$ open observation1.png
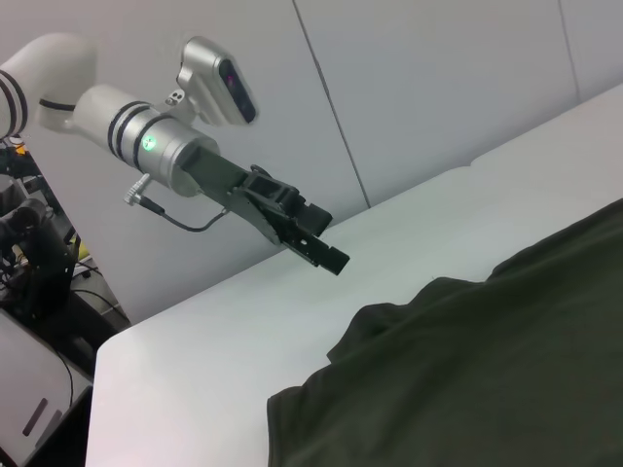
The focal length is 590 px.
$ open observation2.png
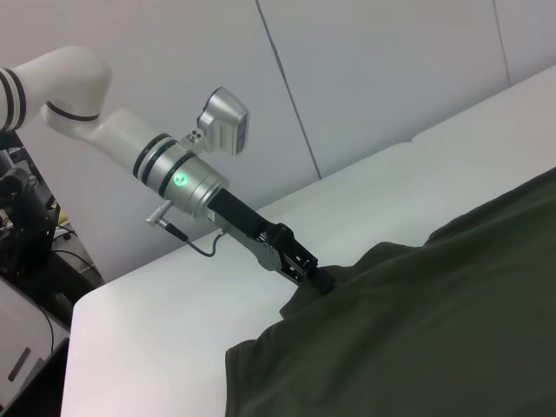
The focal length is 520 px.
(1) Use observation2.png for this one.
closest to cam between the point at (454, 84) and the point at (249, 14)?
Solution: point at (249, 14)
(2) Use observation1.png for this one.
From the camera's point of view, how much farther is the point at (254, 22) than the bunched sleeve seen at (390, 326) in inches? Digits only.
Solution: 9.2
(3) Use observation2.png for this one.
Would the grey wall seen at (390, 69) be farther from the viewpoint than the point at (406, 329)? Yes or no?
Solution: yes
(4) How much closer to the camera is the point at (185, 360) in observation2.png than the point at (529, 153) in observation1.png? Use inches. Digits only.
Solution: 11.0
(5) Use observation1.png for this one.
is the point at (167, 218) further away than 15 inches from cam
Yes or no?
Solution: yes
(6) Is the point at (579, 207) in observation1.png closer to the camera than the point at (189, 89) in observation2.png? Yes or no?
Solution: yes
